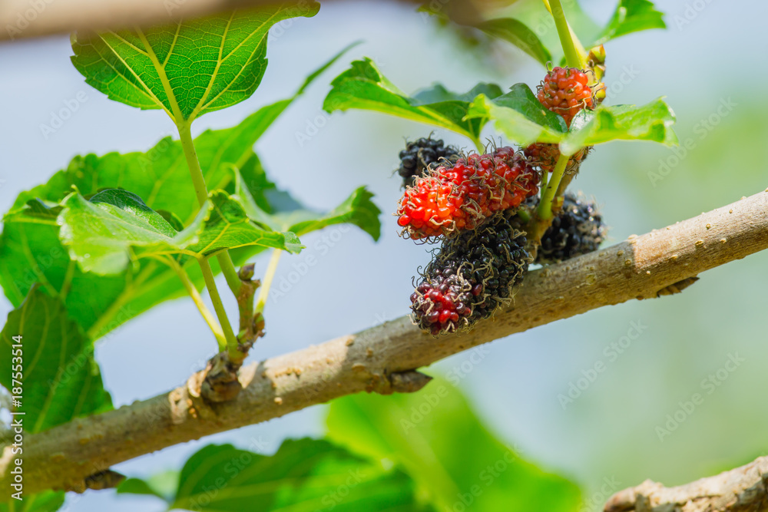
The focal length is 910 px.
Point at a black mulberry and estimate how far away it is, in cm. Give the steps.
Location: (471, 277)
Edges: (418, 325), (520, 231)
Span in the image = √((520 - 418)² + (325 - 231)²) = 139 px
Actual span ≈ 2.4 cm
Depth = focal length · actual span / span in the image = 910 · 2.4 / 139 = 15.7 cm
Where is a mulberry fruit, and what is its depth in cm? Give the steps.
Location: (465, 193)
Edges: (398, 219), (533, 167)
Span in the image = √((533 - 398)² + (219 - 167)²) = 145 px
Actual span ≈ 2.4 cm
Depth = focal length · actual span / span in the image = 910 · 2.4 / 145 = 15.1 cm
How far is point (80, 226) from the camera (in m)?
0.14
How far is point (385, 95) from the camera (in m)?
0.17
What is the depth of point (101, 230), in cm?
13.8
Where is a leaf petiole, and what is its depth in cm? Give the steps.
Location: (202, 260)
Edges: (183, 122), (230, 350)
Span in the image = √((230 - 183)² + (350 - 122)²) = 233 px
Actual span ≈ 4.1 cm
Depth = focal length · actual span / span in the image = 910 · 4.1 / 233 = 16.0 cm
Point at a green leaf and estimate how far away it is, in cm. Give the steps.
Location: (151, 235)
Edges: (61, 230), (296, 237)
Span in the image = √((296 - 61)² + (237 - 230)²) = 235 px
Actual span ≈ 3.7 cm
Depth = focal length · actual span / span in the image = 910 · 3.7 / 235 = 14.3 cm
